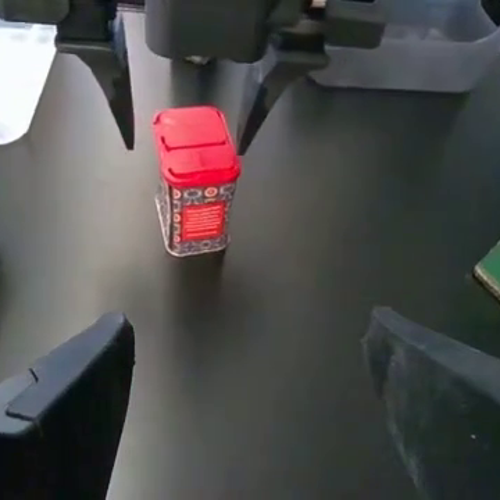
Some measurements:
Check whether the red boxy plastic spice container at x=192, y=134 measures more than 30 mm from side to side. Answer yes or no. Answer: yes
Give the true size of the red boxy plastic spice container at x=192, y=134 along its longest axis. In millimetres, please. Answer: 100
